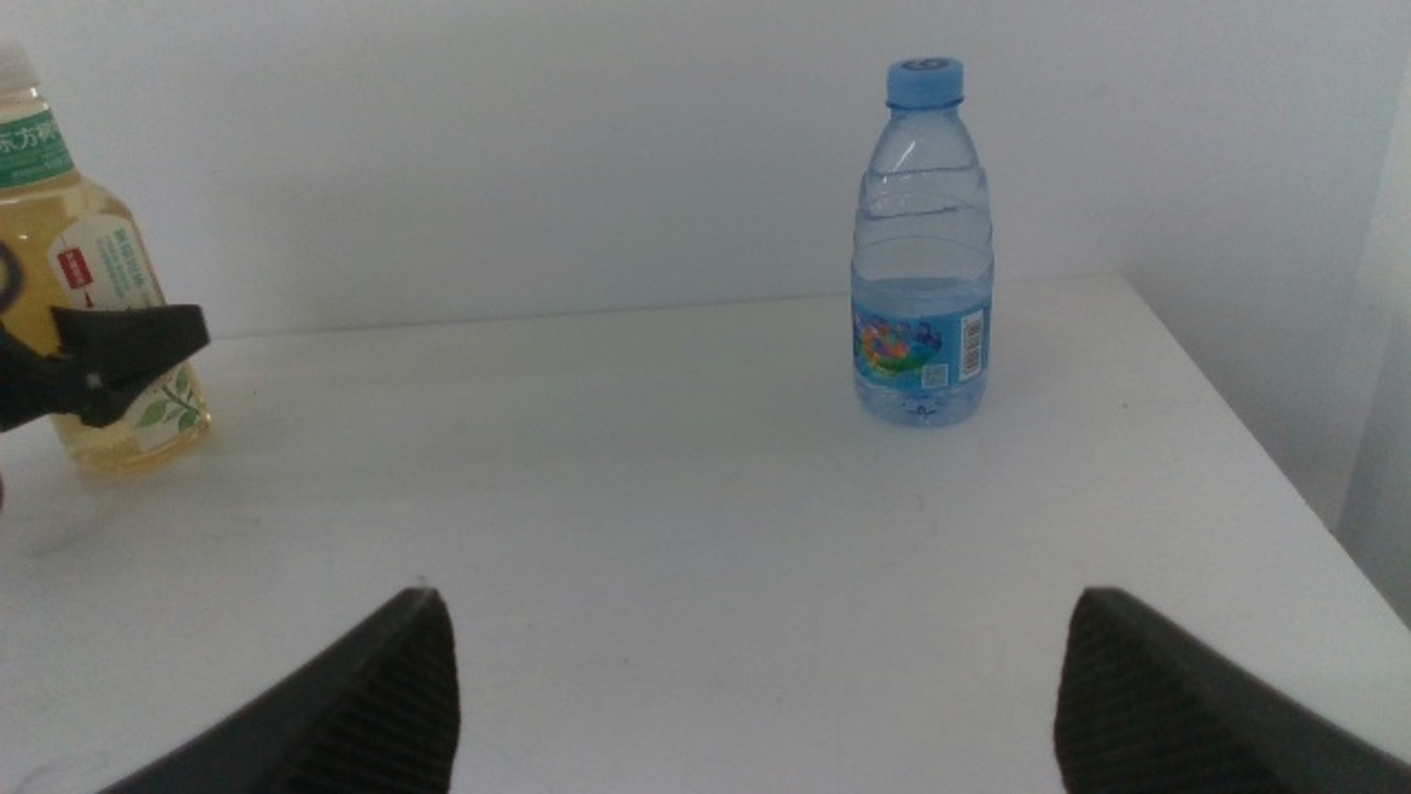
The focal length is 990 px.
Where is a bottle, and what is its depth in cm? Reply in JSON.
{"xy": [922, 256], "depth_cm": 44.9}
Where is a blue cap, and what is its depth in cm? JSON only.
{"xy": [922, 78], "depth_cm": 42.5}
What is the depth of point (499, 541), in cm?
43.3
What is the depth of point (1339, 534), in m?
0.637
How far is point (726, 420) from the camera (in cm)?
50.9
